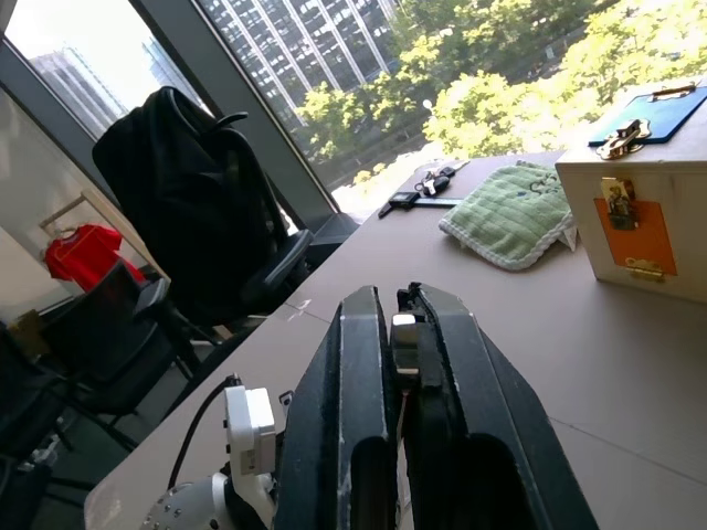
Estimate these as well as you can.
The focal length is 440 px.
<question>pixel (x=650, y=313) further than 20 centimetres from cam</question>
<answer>yes</answer>
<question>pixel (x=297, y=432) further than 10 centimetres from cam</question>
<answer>no</answer>
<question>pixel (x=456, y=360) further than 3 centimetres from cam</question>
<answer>yes</answer>
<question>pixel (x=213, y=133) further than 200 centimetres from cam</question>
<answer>no</answer>
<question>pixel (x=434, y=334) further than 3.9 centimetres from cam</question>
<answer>yes</answer>
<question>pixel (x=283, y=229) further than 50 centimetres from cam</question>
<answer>yes</answer>
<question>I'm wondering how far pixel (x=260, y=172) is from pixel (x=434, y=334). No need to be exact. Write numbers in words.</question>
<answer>ninety-one centimetres</answer>
